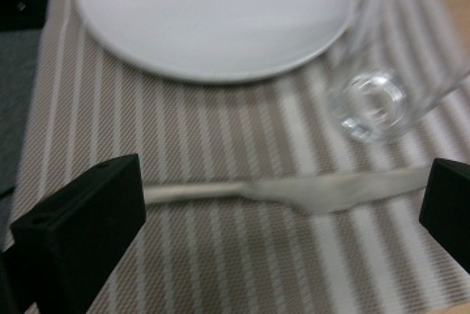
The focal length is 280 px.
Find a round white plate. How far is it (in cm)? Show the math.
Pixel: (195, 41)
Endpoints: (98, 41), (333, 41)
Span in the image = 333 − 98 = 235 px
Actual span ≈ 14.8 cm
Distance from the camera = focal length × actual span / span in the image = 280 × 14.8 / 235 = 17.6 cm
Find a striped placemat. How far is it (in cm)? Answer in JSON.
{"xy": [234, 255], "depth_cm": 14.3}
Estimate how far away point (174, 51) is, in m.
0.186
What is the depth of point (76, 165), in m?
0.159
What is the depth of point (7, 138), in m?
0.828
